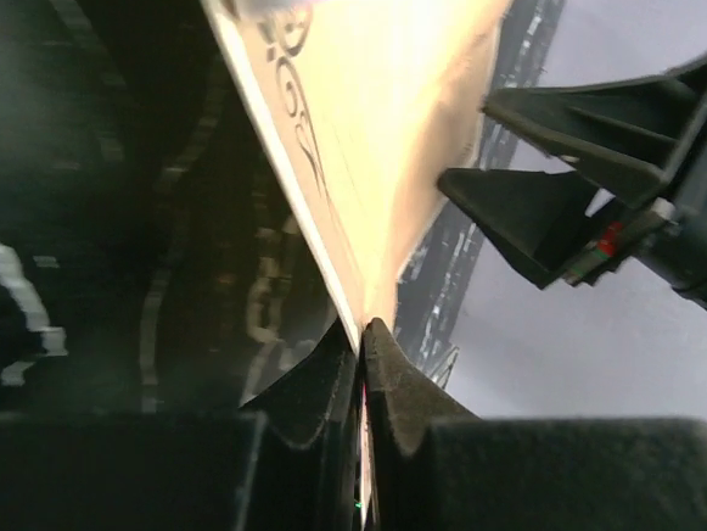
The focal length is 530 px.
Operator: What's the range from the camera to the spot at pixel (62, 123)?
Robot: 8.5 cm
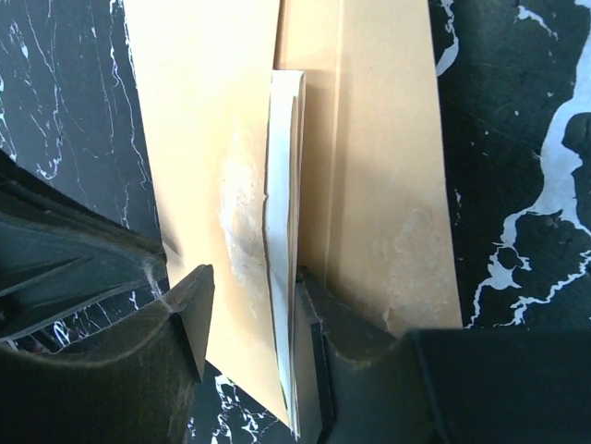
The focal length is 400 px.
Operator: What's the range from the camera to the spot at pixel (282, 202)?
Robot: 15.5 cm
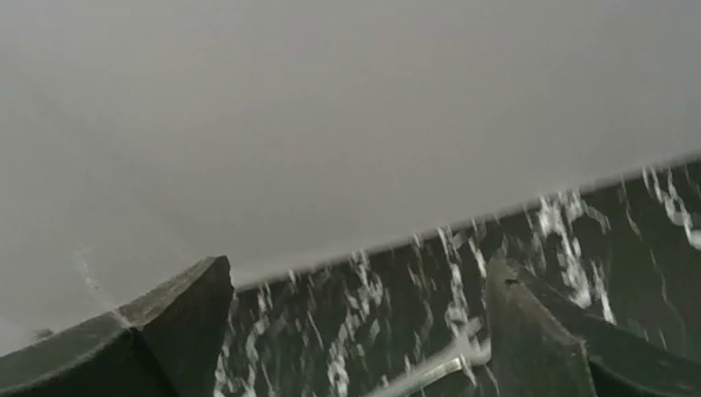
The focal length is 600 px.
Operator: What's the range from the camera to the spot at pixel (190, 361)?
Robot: 11.9 cm
